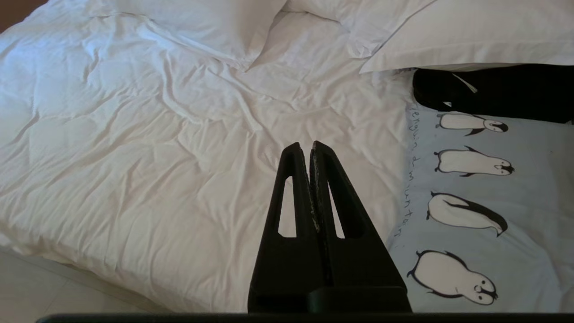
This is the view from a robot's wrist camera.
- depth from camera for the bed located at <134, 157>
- 0.757 m
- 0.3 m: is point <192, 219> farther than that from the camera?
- yes
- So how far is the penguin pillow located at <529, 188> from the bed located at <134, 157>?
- 0.856 m
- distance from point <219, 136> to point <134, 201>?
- 0.264 m
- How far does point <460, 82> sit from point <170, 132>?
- 0.805 m
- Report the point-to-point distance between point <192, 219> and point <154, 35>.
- 0.772 m
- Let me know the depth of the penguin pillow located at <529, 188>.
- 0.473 m
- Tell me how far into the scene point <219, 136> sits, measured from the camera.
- 0.784 m
